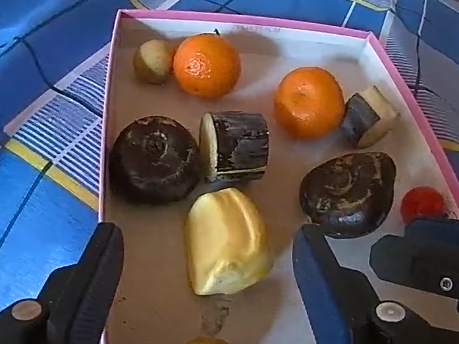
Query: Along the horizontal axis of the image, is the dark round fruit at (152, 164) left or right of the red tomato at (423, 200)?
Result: Left
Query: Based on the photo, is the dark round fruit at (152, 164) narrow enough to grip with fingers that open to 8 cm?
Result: Yes
